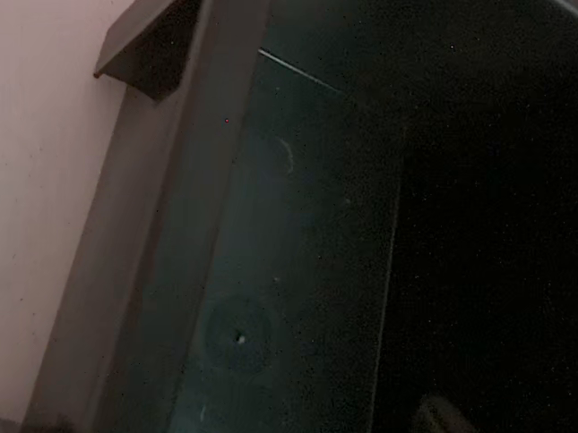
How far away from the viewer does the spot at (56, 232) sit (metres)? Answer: The camera is 0.148 m from the spot at (56, 232).
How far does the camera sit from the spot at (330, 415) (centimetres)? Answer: That's 18.6 cm.
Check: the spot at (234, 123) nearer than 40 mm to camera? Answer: no
